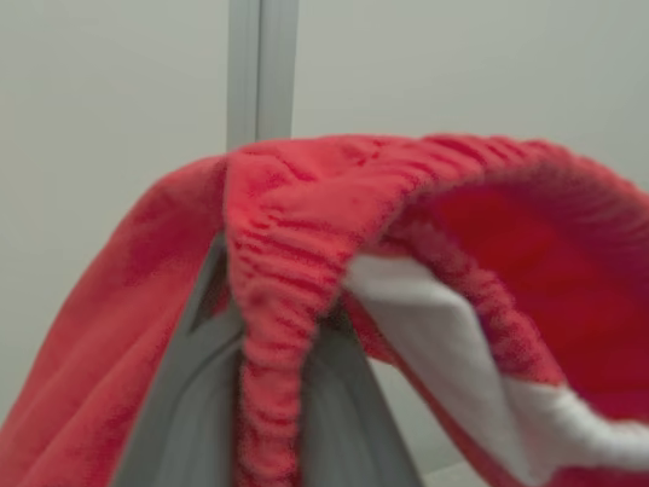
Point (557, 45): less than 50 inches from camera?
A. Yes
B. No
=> A
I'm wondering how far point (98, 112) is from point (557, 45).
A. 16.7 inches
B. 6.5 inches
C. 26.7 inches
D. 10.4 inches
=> A
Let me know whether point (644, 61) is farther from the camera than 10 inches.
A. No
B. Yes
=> B
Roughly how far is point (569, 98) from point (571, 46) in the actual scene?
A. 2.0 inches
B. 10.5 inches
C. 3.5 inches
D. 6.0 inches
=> A
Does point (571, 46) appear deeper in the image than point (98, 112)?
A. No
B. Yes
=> B
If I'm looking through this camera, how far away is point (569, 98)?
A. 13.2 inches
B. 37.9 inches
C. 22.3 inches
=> C
